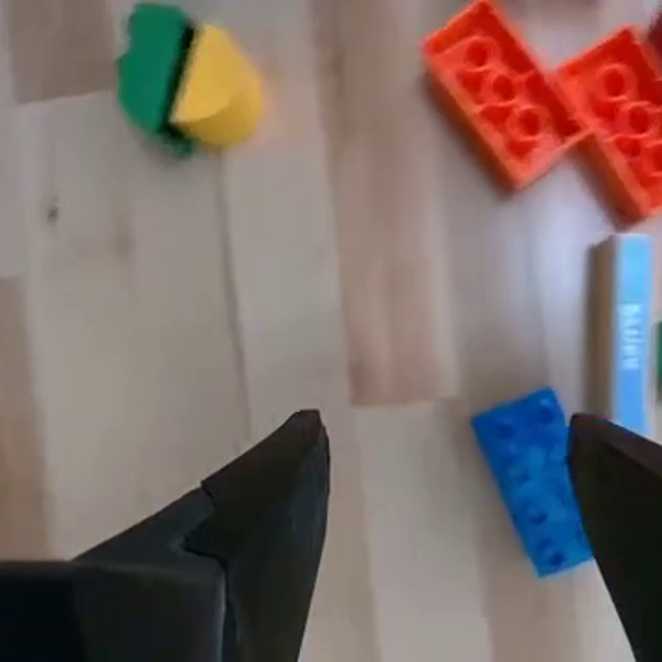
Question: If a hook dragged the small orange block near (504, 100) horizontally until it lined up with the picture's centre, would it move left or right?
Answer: Left.

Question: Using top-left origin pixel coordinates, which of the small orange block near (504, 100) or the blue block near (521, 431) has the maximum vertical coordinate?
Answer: The blue block.

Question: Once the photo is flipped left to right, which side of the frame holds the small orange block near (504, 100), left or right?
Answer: Left.

